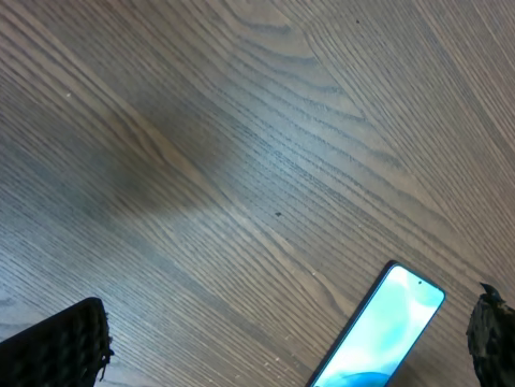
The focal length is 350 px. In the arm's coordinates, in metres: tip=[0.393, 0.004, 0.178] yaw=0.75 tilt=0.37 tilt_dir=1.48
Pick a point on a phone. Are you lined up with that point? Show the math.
Phone: pixel (396, 311)
Spot straight below the gripper: (211, 187)
Error right in the picture ≈ 0.171 m
Error up in the picture ≈ -0.126 m
Picture right, in the arm's axes = (cos(yaw), sin(yaw)) = (cos(0.75), sin(0.75)) = (0.732, 0.682)
Picture up, in the arm's axes = (-sin(yaw), cos(yaw)) = (-0.682, 0.732)
Move = error right × picture right + error up × picture up = 0.171 × (0.732, 0.682) + (-0.126) × (-0.682, 0.732) = (0.211, 0.024) m
Goal = tip + move = (0.393, 0.004) + (0.211, 0.024) = (0.604, 0.028) m
Distance to move = √(0.211² + 0.024²) = 0.212 m
Lined up (within 0.02 m)? 0.212 ≥ 0.02, so no
